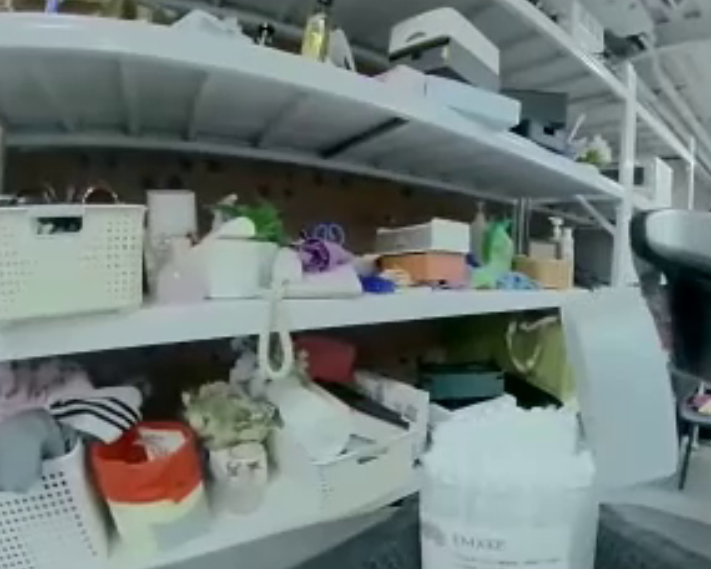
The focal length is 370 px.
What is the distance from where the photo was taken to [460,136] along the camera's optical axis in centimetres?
84.5

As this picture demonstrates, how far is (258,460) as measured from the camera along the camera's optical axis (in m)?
0.793

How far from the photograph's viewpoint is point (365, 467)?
71.0 centimetres

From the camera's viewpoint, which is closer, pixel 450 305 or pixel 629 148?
pixel 450 305

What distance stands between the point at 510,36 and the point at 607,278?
3.433 ft

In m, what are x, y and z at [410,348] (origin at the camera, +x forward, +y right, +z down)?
(1.566, 0.219, 0.265)

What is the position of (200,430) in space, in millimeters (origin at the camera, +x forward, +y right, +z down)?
(805, -341, 295)

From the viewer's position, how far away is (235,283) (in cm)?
70.6

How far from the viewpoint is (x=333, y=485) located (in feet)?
2.222

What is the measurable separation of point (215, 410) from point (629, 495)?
5.825ft

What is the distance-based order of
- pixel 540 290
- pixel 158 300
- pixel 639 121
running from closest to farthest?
pixel 158 300 → pixel 540 290 → pixel 639 121

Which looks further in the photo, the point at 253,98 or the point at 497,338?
the point at 497,338

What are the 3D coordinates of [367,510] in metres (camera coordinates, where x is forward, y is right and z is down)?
(0.728, -0.001, 0.464)

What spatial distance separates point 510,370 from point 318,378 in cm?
76.6

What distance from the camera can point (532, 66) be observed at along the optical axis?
116.7 cm

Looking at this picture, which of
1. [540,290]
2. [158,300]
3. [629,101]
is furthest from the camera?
[629,101]

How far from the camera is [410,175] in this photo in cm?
143.9

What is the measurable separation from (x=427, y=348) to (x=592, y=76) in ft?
4.197

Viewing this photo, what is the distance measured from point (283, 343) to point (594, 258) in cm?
142.4

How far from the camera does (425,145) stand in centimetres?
101.1

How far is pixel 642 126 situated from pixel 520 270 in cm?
106.1

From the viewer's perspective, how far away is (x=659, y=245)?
138mm

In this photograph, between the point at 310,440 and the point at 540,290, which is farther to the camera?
the point at 540,290
